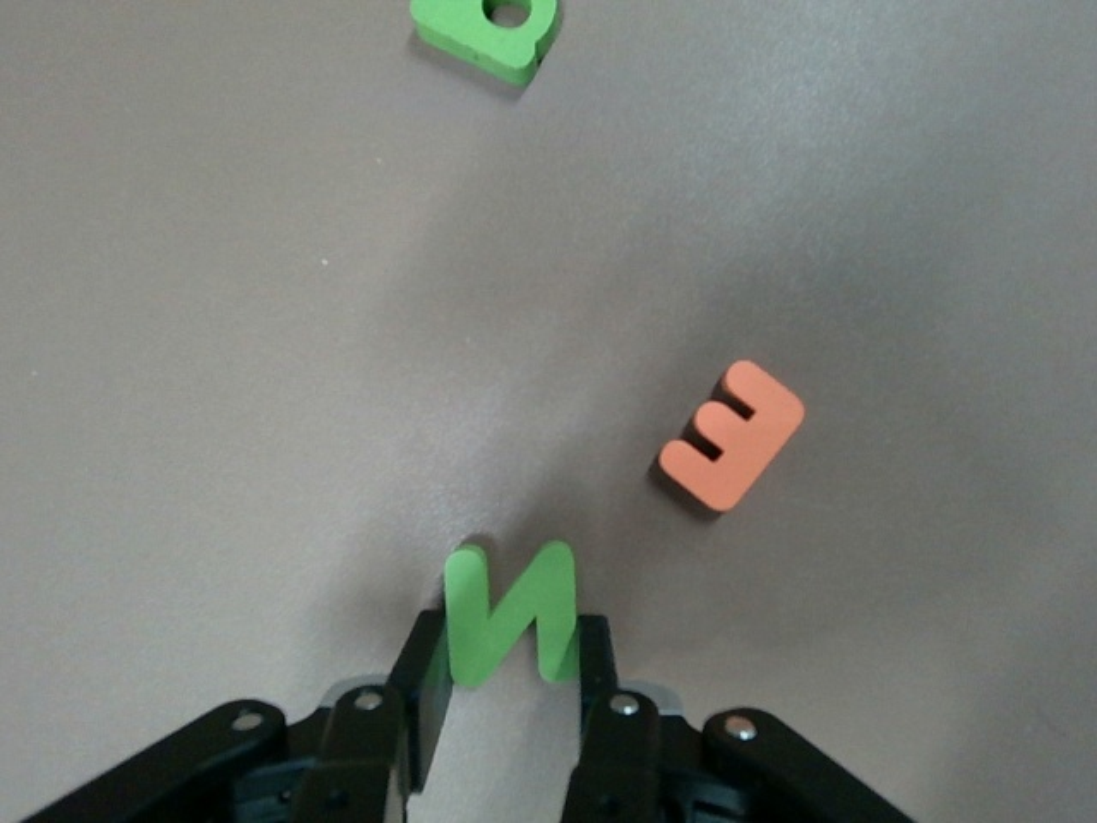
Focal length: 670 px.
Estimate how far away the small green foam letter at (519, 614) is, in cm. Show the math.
Actual span ≈ 3.0 cm
Endpoints: (449, 617), (575, 612)
Span in the image = √((575 − 449)² + (617 − 612)²) = 126 px
Distance from the camera = focal length × actual span / span in the image = 670 × 3.0 / 126 = 16.0 cm
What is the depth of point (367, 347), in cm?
16.4
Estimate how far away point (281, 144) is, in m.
0.166
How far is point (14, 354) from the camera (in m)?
0.170
